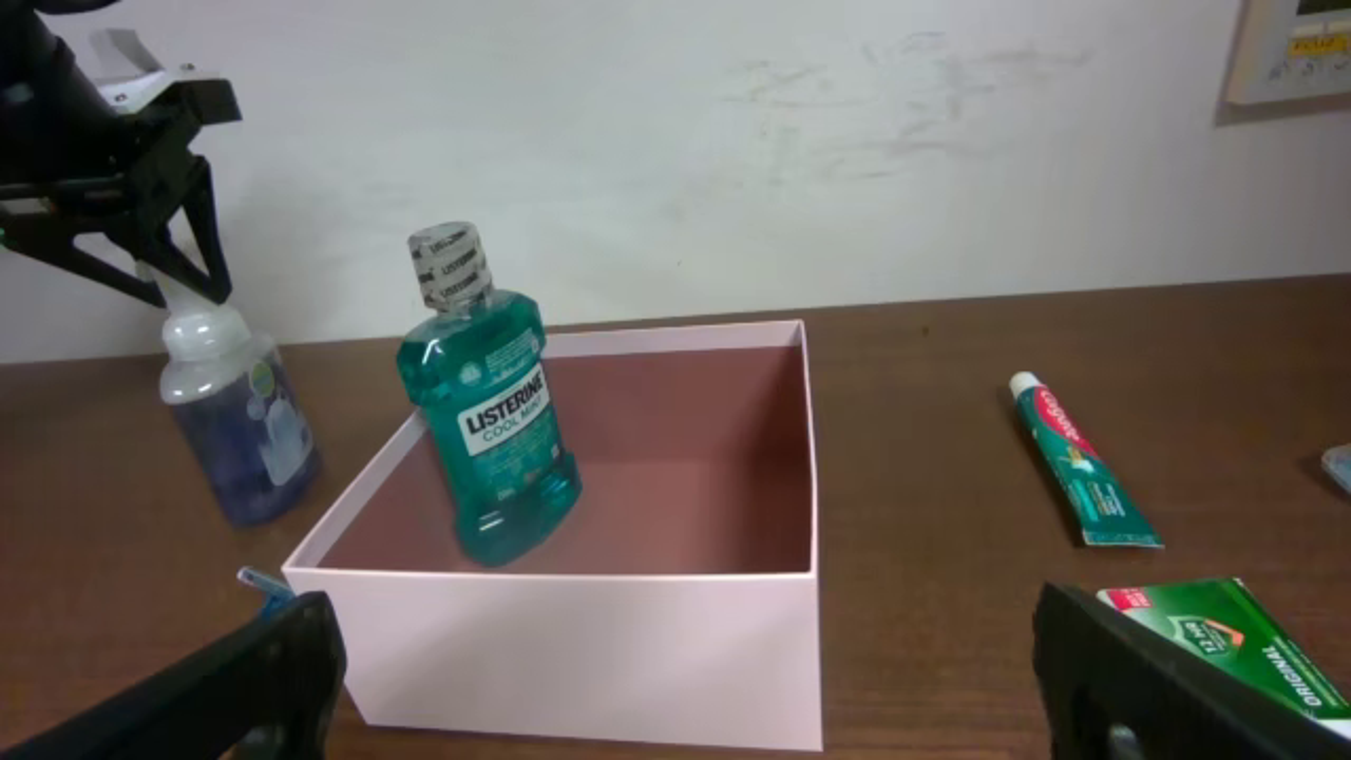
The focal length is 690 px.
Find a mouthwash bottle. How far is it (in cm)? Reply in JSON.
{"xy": [471, 370], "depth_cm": 31.9}
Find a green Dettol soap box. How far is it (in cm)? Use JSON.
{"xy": [1204, 613], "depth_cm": 25.5}
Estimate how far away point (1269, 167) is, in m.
0.52
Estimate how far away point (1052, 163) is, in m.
0.54
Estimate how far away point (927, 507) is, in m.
0.37
